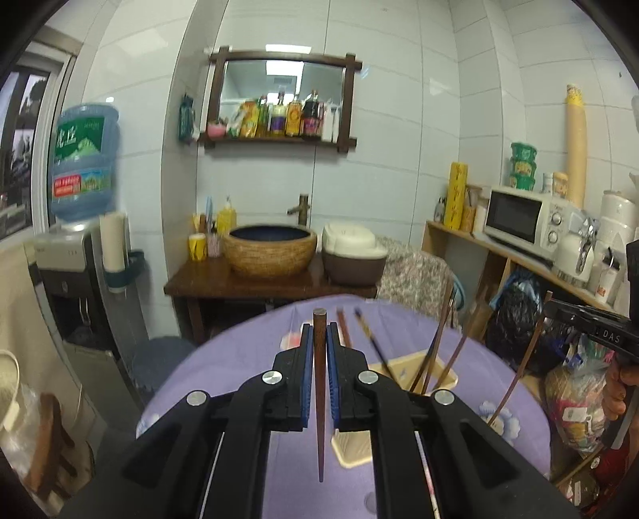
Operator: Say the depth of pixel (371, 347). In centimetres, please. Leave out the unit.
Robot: 54.8
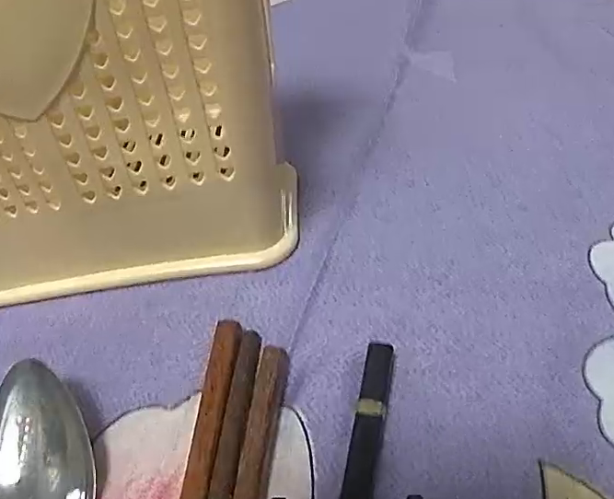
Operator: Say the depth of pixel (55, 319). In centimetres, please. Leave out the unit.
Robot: 18.4
